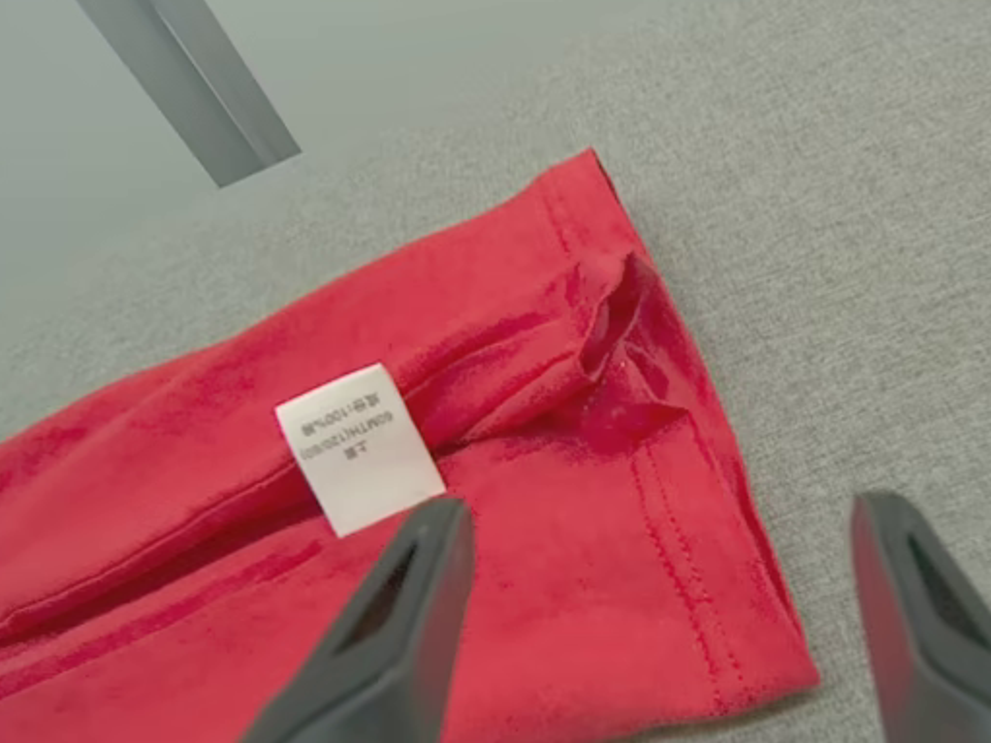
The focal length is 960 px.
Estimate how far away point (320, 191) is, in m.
0.38
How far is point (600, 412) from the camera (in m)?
0.21
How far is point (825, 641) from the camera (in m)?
0.18
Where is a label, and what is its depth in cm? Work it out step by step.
Position in the image: (363, 458)
Opposite edges: (303, 474), (413, 425)
Span in the image = sqrt((413 - 303)^2 + (474 - 425)^2) = 120 px
True span: about 2.6 cm
Depth = focal length * true span / span in the image = 960 * 2.6 / 120 = 20.8 cm
